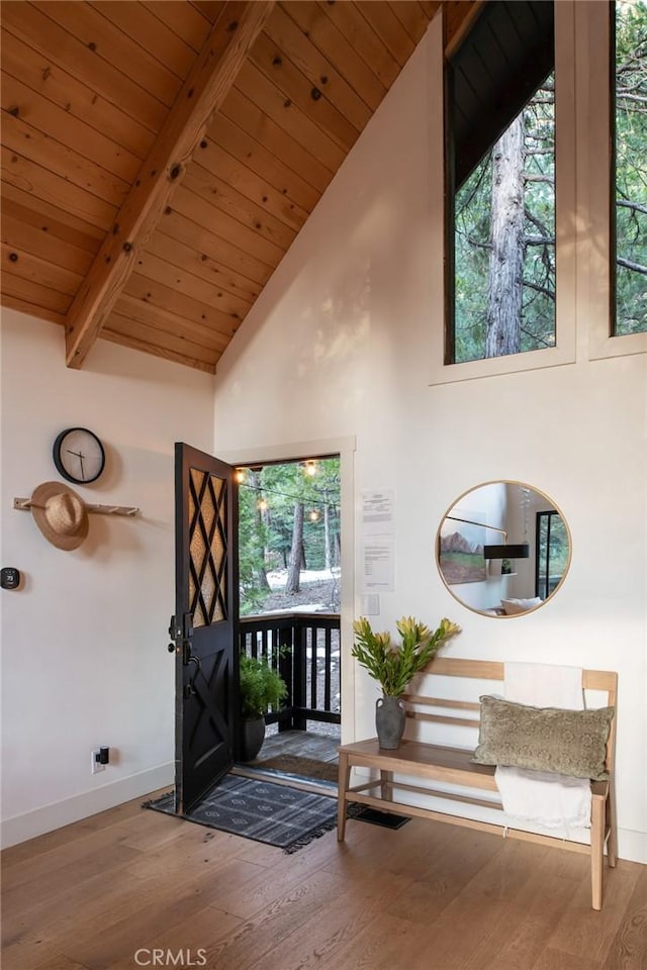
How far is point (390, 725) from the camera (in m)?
3.56
